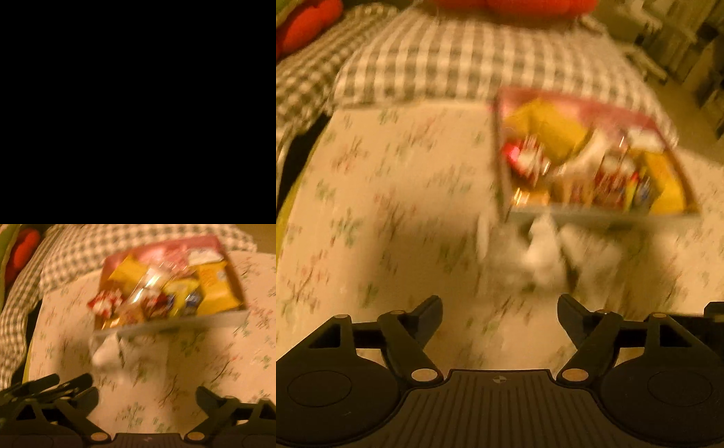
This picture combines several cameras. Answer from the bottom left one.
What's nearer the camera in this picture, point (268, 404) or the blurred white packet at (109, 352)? Point (268, 404).
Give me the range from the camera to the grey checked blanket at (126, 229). 32.7 cm.
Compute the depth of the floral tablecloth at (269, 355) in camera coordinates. 19.6 cm.
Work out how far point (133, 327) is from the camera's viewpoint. 24.7 cm.
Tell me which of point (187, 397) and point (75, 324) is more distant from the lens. Point (75, 324).
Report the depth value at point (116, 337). 26.8 cm.
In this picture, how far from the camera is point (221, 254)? 26.7 cm.
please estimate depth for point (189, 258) 26.9 cm.
